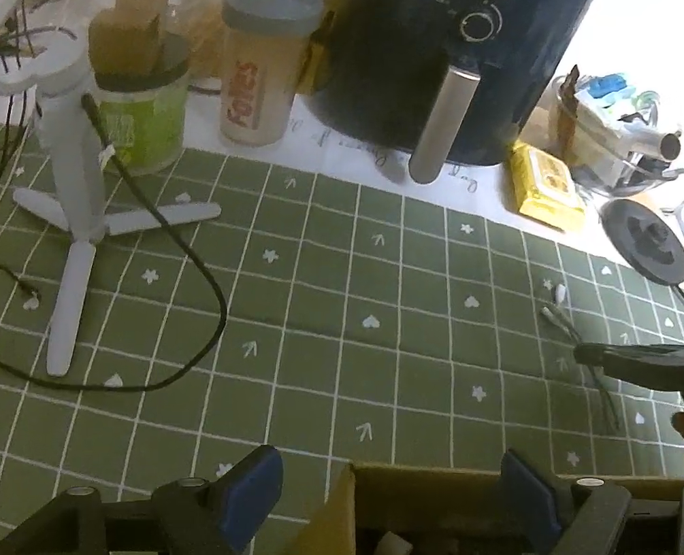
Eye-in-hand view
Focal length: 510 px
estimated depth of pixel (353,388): 38.8 centimetres
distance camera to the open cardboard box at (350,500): 17.4 centimetres
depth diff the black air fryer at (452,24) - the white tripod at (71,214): 8.3 centimetres
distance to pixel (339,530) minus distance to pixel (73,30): -36.7 centimetres
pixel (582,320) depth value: 49.4 centimetres
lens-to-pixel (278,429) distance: 35.4 centimetres
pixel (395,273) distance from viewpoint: 47.1 centimetres
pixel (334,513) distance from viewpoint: 19.1 centimetres
